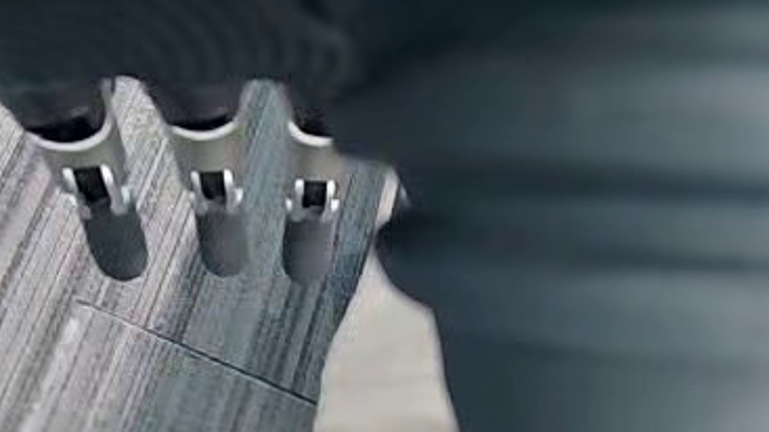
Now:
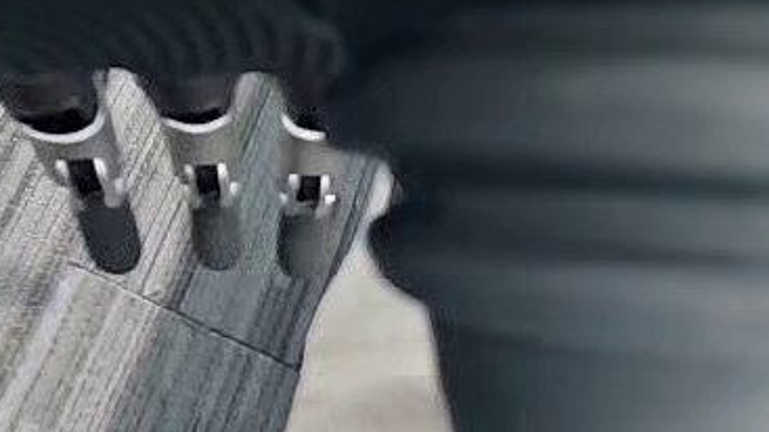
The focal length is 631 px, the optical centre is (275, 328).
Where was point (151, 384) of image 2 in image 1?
[159, 414]
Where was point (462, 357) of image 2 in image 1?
on the gripper
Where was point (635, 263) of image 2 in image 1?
on the gripper
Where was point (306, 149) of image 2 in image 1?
on the gripper
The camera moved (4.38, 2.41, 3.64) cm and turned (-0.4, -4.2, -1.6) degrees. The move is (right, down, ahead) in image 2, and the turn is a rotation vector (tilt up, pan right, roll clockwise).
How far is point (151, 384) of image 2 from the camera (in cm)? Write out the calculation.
Match in image 1: (159, 414)
Lens distortion: small
With the camera's turn undone = (159, 414) rotated by (0.4, 4.2, 1.6) degrees = (204, 406)
Parallax in x = 204 - 151 = 53 px
Pixels from centre = 204 - 275 = -71 px
Depth = (focal length × move right - pixels from centre × move ahead) / parallax = (631 × 4.38 - (-71) × 3.64) / 53 = (2763.78 - (-258.44)) / 53 = 3022.22 / 53 = 57.0 cm
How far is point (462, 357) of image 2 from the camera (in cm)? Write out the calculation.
Match in image 1: it moves with the camera, so can't triangulate
Depth ≈ 6.5 cm
